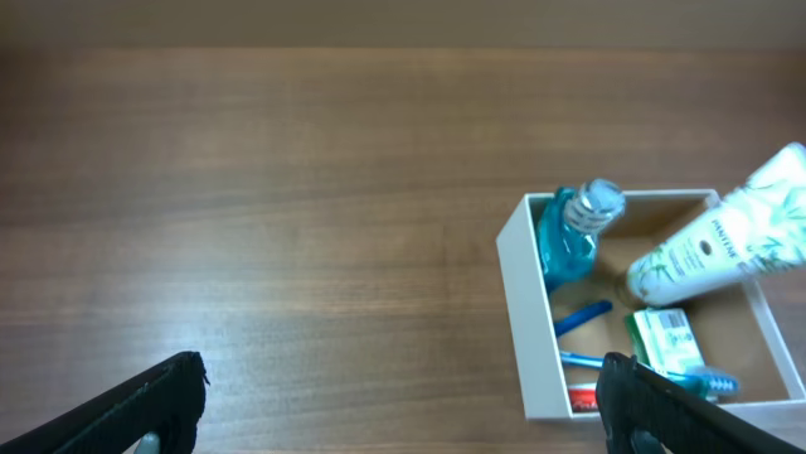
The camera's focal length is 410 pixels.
If a sheet were pulled sideways across the picture so it covered the white tube at <743, 241> before the blue bottle at <583, 209>, which side would it come from, left or right?
right
In a horizontally flipped, selfie-style version of this photo, is the blue bottle at <583, 209> on the right or left?
left
